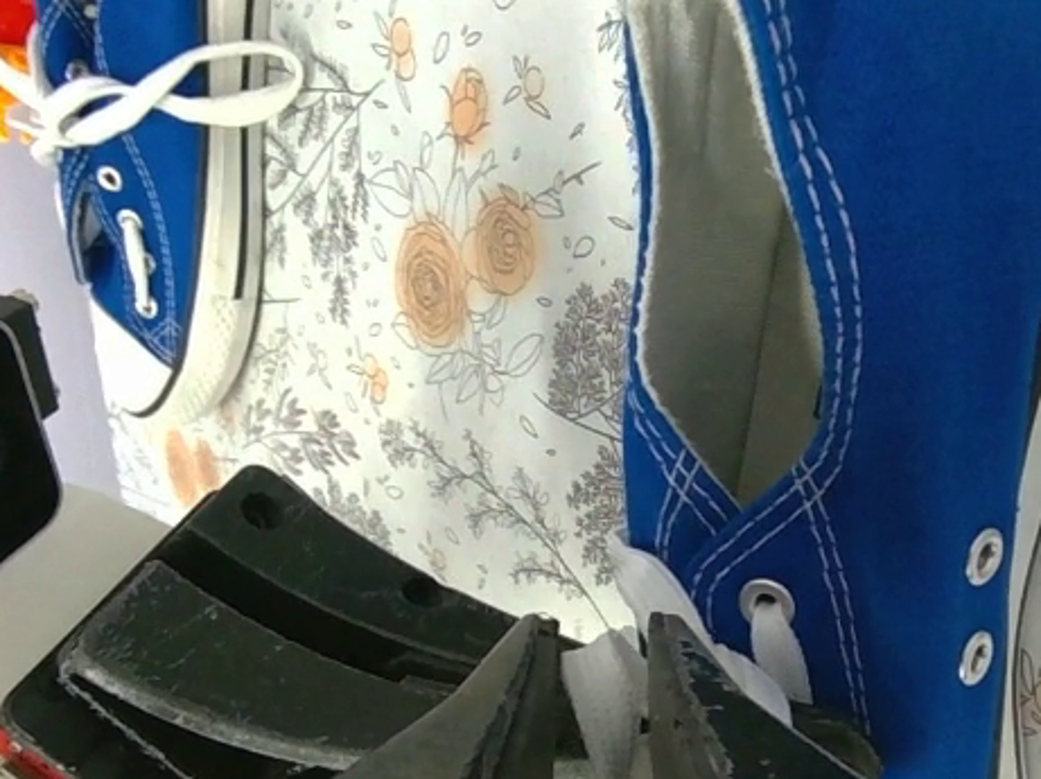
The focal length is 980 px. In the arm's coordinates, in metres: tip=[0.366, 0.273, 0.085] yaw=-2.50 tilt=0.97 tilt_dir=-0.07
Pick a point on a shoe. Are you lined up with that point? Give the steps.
Shoe: pixel (161, 80)
Going straight down, the gripper lands at: (620, 626)
Offset right in the image ≈ -0.257 m
Offset up in the image ≈ 0.104 m
Image right, in the arm's axes = (cos(yaw), sin(yaw)) = (cos(-2.50), sin(-2.50)) = (-0.801, -0.598)
Image up, in the arm's axes = (-sin(yaw), cos(yaw)) = (0.598, -0.801)
Move = offset right × image right + offset up × image up = -0.257 × (-0.801, -0.598) + 0.104 × (0.598, -0.801) = (0.268, 0.070) m
Goal = tip + move = (0.366, 0.273) + (0.268, 0.070) = (0.634, 0.343) m
Length of the move = √(0.268² + 0.070²) = 0.277 m
Lined up (within 0.02 m)? 0.277 ≥ 0.02, so no
